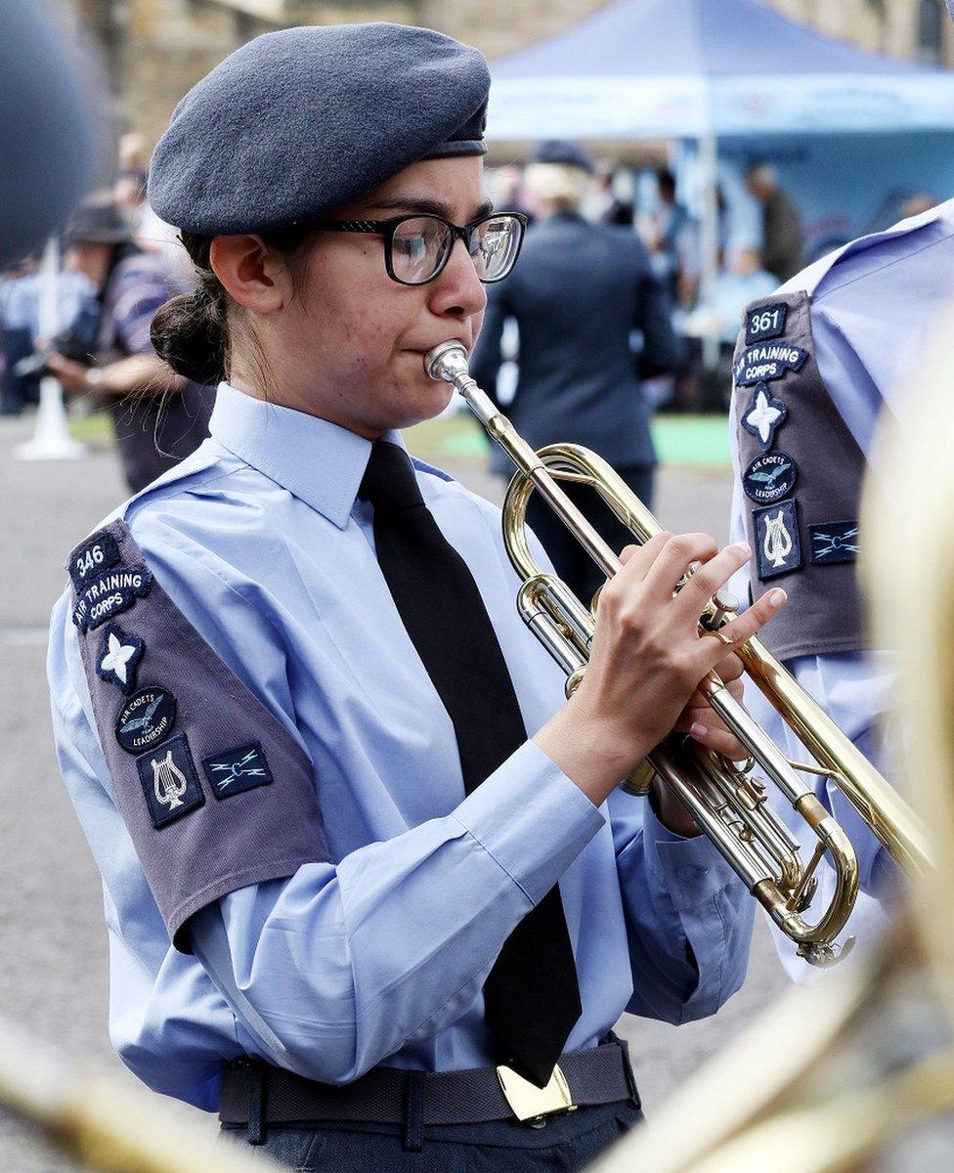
Looking through the camera, the brass instrument in foreground at (686, 759) is about 1.95 m away.
In this image, the depth of the black-framed glasses is roughly 1.95 m.
From the viewpoint of this photo, the surface at (503, 662) is 1.98 m away.
In camera coordinates, the surface at (279, 60) has a depth of 1.94 m.
